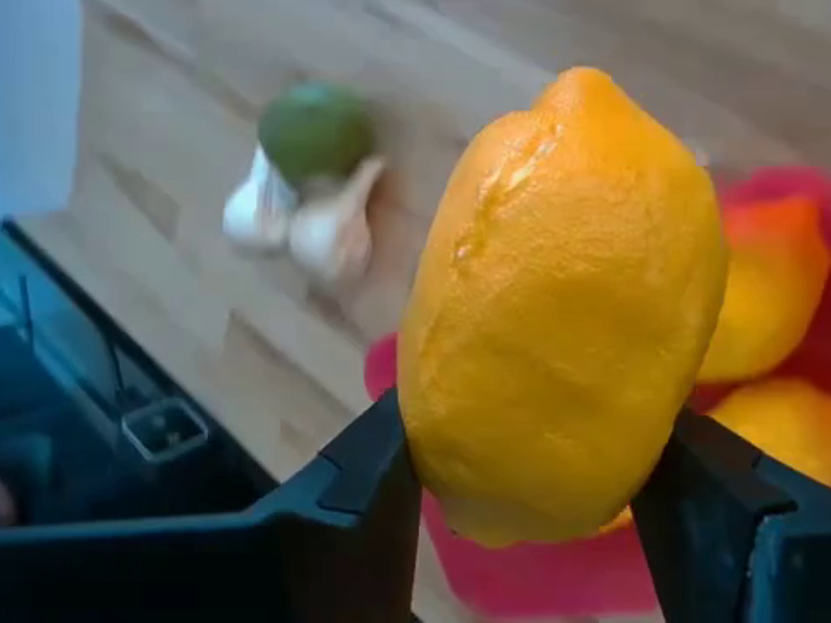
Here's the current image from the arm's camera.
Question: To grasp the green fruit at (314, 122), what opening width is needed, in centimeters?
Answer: 5

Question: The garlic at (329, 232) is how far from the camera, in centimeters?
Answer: 28

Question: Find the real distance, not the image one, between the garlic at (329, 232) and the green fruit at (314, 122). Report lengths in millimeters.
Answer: 53

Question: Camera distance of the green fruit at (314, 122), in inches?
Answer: 10

